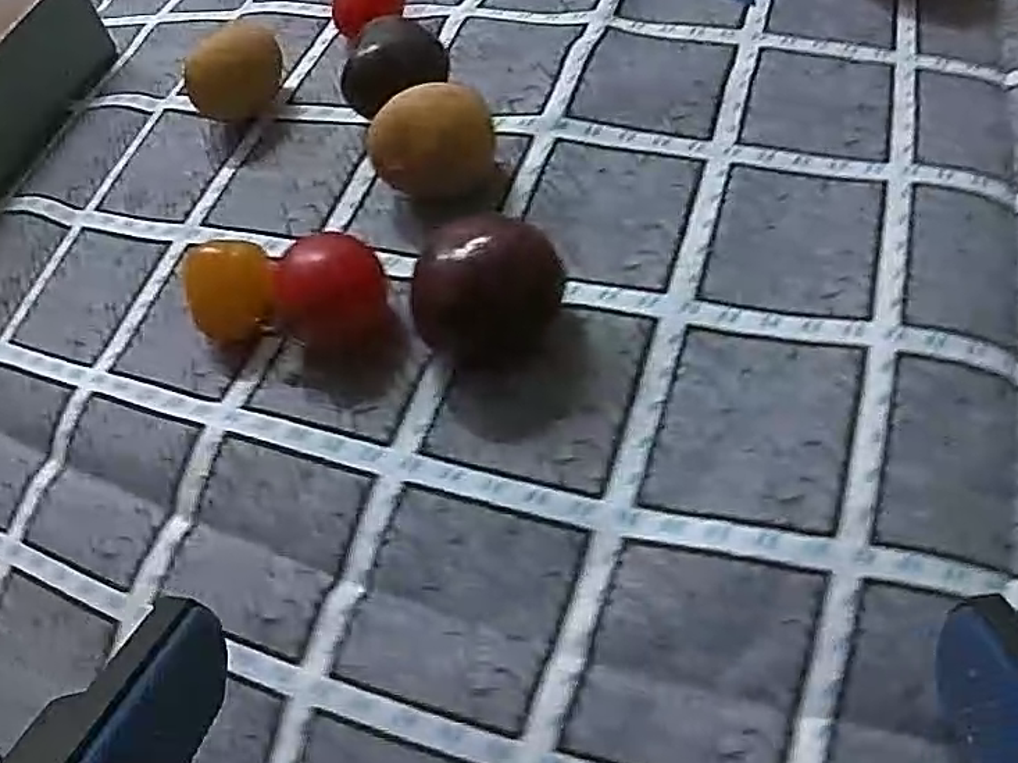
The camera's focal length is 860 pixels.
Which way would a fan aimed from the dark purple fruit located at (488,275) at the red fruit located at (334,300) push the air, left or right as seen by the camera?
Left.
Moving the red fruit located at (334,300) which way, right or left, would make it less off-centre in the picture?
Right.
